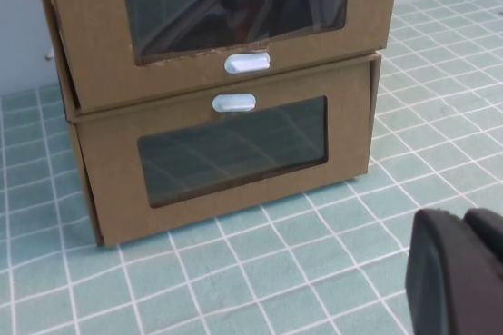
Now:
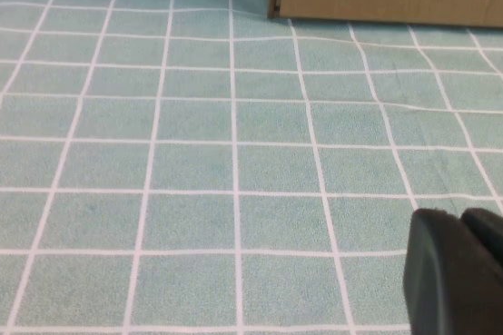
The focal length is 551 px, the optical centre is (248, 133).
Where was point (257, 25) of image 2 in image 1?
[89, 261]
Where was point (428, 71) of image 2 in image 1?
[234, 265]
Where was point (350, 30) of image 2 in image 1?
[170, 236]
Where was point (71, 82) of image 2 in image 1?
out of view
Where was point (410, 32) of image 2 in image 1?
[217, 222]
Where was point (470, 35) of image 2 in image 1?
[262, 210]
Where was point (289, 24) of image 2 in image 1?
[117, 248]
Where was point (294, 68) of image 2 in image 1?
[128, 299]
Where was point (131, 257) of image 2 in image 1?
out of view
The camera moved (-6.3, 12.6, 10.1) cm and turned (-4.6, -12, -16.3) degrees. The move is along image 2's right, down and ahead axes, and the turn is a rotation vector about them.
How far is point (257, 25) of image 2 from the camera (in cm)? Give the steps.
Same point in image 1: (89, 261)
Lens distortion: small
Corrected for the turn = (89, 261) rotated by (4.6, 12, 16.3) degrees = (187, 180)
Shift in y = 180 − 25 = 155 px
Pixels from centre = 180 − 133 = 47 px
Depth = (focal length × move down − pixels from centre × move ahead) / shift = (551 × 12.6 − 47 × 10.1) / 155 = (6942.6 − 474.7) / 155 = 6467.9 / 155 = 41.7 cm
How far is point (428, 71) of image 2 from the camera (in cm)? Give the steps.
Same point in image 1: (234, 265)
Lens distortion: small
Corrected for the turn = (234, 265) rotated by (4.6, 12, 16.3) degrees = (318, 228)
Shift in y = 228 − 71 = 157 px
Pixels from centre = 228 − 133 = 95 px
Depth = (focal length × move down − pixels from centre × move ahead) / shift = (551 × 12.6 − 95 × 10.1) / 157 = (6942.6 − 959.5) / 157 = 5983.1 / 157 = 38.1 cm
